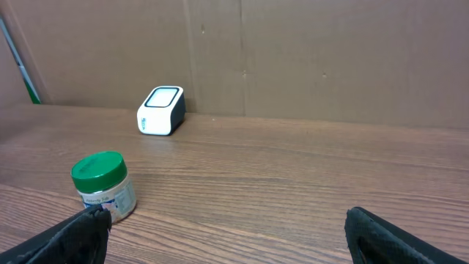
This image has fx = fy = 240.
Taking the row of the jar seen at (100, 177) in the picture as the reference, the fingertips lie below it.
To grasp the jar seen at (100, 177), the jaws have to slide left.
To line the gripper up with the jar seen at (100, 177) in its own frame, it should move 168 mm left and 105 mm down.
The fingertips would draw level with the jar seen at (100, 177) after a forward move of 174 mm.
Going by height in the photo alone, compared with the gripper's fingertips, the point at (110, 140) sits higher.
